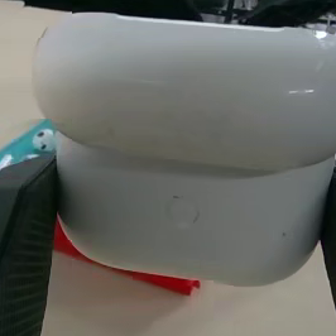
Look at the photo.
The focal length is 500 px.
Operator: I need the actual distance from the surface at (159,134) to the surface at (301,67), not the on-screen one. Tell me briefly.
Robot: My estimate is 0.024 metres.
Operator: How far away does the surface at (301,67) sit from the point where this was shot? Tell me briefly.
Robot: About 0.075 metres from the camera.
Operator: Is the separation between the surface at (245,161) and the camera under 0.05 metres?
Robot: No
Operator: Depth to the surface at (159,134), please. Tell me briefly.
Robot: About 0.080 metres from the camera.
Operator: Please estimate how far the surface at (250,140) lies from the surface at (267,145). Tell me briefly.
Robot: That's roughly 0.003 metres.
Operator: distance camera the surface at (267,145)
Tell me briefly.
Robot: The depth is 0.078 metres.
Operator: how far is it the surface at (245,161) to the surface at (302,86)
Tell me briefly.
Robot: Estimated: 0.015 metres.
